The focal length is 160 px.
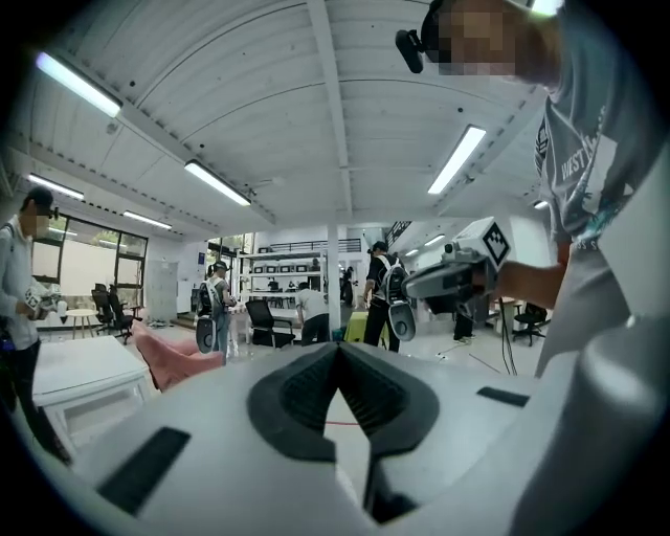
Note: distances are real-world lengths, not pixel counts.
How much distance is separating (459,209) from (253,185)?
2.892 m

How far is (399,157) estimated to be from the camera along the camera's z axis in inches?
46.93

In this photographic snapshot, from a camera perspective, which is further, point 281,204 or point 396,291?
point 281,204

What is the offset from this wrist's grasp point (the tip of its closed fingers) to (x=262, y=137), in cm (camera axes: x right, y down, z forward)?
(-56.5, -105.2, 82.7)

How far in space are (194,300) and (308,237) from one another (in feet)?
9.486

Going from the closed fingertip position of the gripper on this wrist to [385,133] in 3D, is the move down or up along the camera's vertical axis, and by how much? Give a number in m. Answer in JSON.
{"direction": "up", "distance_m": 1.072}

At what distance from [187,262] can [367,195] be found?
12.310 ft

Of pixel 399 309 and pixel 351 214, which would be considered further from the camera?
pixel 351 214

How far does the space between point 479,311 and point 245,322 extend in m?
2.380

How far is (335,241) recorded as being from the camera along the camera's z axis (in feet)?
7.455

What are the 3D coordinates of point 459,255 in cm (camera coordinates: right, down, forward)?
(14.3, -1.5, 15.6)

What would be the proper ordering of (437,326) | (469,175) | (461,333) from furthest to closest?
(437,326), (461,333), (469,175)

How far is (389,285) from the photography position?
118.7cm

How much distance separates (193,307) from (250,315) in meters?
2.731

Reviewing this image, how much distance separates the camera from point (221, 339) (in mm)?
1162

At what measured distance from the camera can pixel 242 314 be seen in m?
1.858

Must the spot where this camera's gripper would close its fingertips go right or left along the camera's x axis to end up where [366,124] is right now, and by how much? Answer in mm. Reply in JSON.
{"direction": "right", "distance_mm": 214}

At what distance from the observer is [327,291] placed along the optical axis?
2207 mm

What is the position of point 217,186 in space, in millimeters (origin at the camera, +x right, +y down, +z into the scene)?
(-1031, -714, 1102)

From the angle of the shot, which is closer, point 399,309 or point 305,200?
point 399,309

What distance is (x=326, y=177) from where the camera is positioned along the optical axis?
1507 millimetres

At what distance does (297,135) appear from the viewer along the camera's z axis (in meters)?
0.967

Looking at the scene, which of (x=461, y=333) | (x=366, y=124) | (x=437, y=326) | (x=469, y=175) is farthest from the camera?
(x=437, y=326)

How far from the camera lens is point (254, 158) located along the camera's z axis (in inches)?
45.12

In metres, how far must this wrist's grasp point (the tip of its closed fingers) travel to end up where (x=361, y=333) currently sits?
1.578

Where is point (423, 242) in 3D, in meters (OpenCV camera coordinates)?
(1.880, -0.559, 3.104)

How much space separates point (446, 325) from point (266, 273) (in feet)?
9.152
